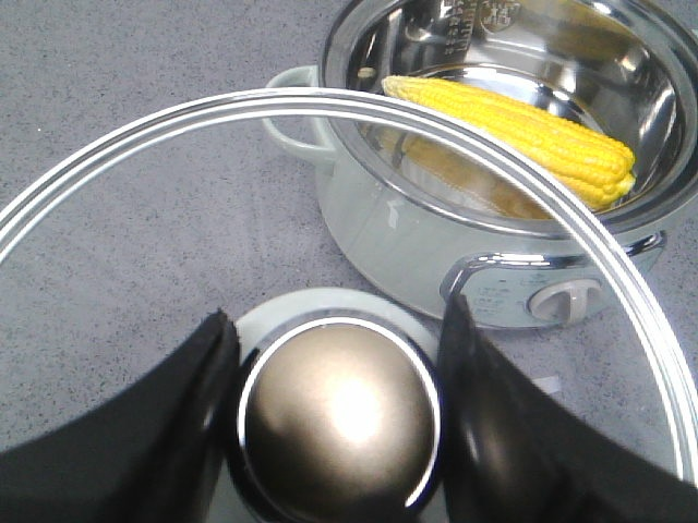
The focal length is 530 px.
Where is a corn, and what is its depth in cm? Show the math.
Position in the image: (587, 160)
Opposite edges: (433, 78), (630, 188)
Span in pixels = √((630 - 433)² + (188 - 78)²) = 226 px
True span ≈ 15.2 cm
Depth = focal length × true span / span in pixels = 530 × 15.2 / 226 = 35.6 cm
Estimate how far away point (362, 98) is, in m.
0.176
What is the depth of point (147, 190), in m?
0.441
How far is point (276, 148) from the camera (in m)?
0.464
